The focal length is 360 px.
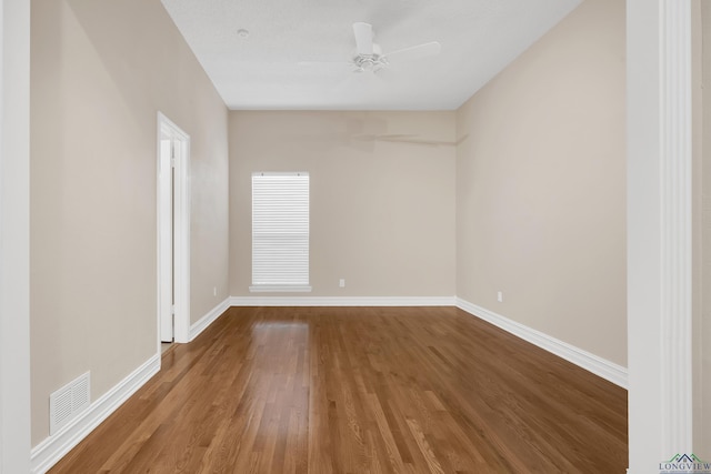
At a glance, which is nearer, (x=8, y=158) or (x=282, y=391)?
(x=8, y=158)

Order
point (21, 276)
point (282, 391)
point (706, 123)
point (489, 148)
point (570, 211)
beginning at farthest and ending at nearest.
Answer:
point (489, 148)
point (570, 211)
point (282, 391)
point (21, 276)
point (706, 123)

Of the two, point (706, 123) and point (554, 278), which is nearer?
point (706, 123)

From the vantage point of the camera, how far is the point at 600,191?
3029 mm

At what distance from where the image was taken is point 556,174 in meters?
3.60

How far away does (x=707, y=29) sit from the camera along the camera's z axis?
1063 millimetres

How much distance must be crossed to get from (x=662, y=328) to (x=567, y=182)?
2.72 meters

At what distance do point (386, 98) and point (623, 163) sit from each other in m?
3.62

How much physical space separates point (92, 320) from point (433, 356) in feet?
9.17

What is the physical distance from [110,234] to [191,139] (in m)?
2.07

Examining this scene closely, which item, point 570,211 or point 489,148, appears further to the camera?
point 489,148

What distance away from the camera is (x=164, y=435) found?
2.05m

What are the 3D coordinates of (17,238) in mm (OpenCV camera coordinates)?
(-1235, 4, 1304)

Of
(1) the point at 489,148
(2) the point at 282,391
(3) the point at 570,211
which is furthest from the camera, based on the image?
(1) the point at 489,148

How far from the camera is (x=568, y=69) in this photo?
11.2 feet

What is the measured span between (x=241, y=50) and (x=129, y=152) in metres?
2.11

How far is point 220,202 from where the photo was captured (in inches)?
218

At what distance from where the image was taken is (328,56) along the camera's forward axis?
14.0 feet

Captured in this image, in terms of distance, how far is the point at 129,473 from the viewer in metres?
1.72

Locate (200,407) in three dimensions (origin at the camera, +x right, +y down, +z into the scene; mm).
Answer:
(-1037, 1145, 2391)

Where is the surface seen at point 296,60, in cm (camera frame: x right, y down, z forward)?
(-73, -216, 436)

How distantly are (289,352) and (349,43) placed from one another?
3400 mm

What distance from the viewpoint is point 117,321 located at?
8.20 feet
